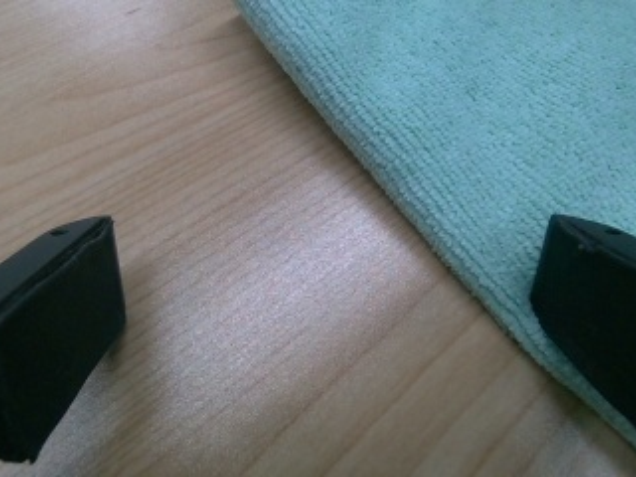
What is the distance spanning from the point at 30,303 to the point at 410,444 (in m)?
0.073

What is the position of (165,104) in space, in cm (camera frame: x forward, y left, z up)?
(11.8, 4.3, 3.8)

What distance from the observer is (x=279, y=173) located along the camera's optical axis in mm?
111

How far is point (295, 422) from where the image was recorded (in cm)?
8.8

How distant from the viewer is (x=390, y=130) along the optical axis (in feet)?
0.325

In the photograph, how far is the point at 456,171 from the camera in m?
0.099

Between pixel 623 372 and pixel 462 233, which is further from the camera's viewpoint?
pixel 462 233

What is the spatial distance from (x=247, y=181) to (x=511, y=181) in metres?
0.063

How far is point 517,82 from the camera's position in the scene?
11.5cm

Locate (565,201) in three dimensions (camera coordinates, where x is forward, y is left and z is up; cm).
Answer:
(10.0, -5.6, 0.8)

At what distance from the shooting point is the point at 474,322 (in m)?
0.098

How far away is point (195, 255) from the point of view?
0.101 meters

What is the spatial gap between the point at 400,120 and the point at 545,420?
7.2cm

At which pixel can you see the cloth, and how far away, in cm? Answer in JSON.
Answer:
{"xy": [523, 120], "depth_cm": 10.9}

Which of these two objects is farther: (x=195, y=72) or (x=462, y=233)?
(x=195, y=72)

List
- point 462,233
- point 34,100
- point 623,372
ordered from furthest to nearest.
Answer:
point 34,100, point 462,233, point 623,372

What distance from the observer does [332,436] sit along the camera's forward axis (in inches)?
3.43

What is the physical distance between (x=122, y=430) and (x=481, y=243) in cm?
8.4
